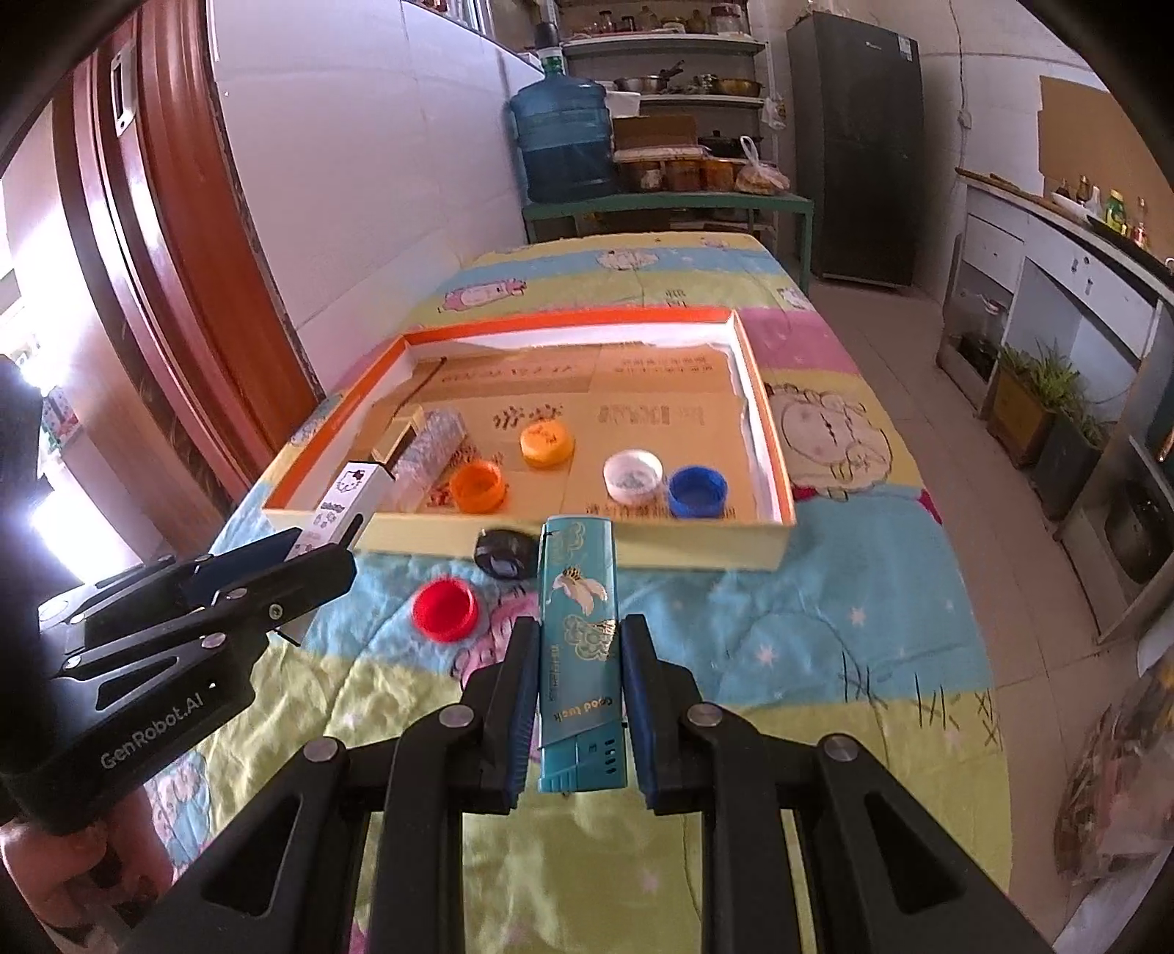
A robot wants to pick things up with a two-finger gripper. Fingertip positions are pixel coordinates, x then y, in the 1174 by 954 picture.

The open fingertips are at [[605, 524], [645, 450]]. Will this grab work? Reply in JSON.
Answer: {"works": true}

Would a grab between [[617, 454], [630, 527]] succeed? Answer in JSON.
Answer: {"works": true}

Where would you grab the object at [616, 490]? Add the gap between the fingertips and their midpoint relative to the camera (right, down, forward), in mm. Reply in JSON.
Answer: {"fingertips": [[630, 448], [632, 534]], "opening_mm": 66, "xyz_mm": [26, -14, 241]}

